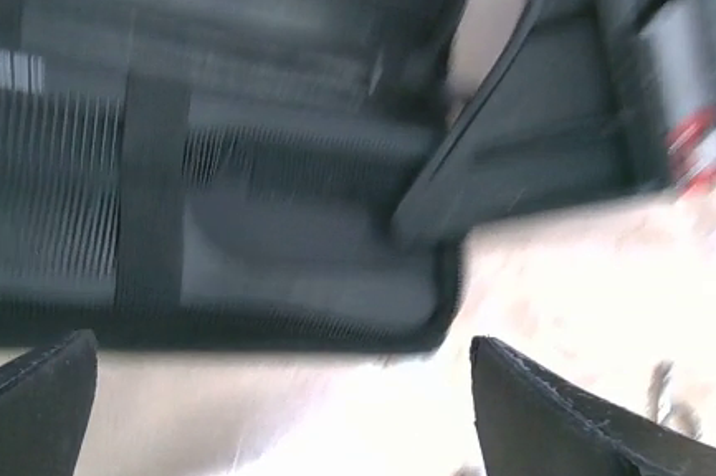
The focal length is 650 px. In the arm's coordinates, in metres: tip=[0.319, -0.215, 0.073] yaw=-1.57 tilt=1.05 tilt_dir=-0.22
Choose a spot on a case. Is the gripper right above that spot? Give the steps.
Case: pixel (109, 88)
Where the gripper would land: (224, 353)
Gap right in the picture ≈ -0.038 m
Gap up in the picture ≈ 0.080 m
Picture right, in the arm's axes = (cos(yaw), sin(yaw)) = (cos(-1.57), sin(-1.57)) = (0.001, -1.000)
Picture up, in the arm's axes = (-sin(yaw), cos(yaw)) = (1.000, 0.001)
Move = gap right × picture right + gap up × picture up = -0.038 × (0.001, -1.000) + 0.080 × (1.000, 0.001) = (0.080, 0.038) m
Target = tip + move = (0.319, -0.215) + (0.080, 0.038) = (0.399, -0.177) m
Distance to move = √(0.080² + 0.038²) = 0.089 m
Lined up (within 0.02 m)? 0.089 ≥ 0.02, so no
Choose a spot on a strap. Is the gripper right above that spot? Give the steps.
Strap: pixel (149, 248)
Where the gripper would land: (224, 353)
Gap right in the picture ≈ -0.025 m
Gap up in the picture ≈ 0.030 m
Picture right, in the arm's axes = (cos(yaw), sin(yaw)) = (cos(-1.57), sin(-1.57)) = (0.001, -1.000)
Picture up, in the arm's axes = (-sin(yaw), cos(yaw)) = (1.000, 0.001)
Move = gap right × picture right + gap up × picture up = -0.025 × (0.001, -1.000) + 0.030 × (1.000, 0.001) = (0.030, 0.025) m
Target = tip + move = (0.319, -0.215) + (0.030, 0.025) = (0.349, -0.190) m
Distance to move = √(0.030² + 0.025²) = 0.039 m
Lined up (within 0.02 m)? 0.039 ≥ 0.02, so no
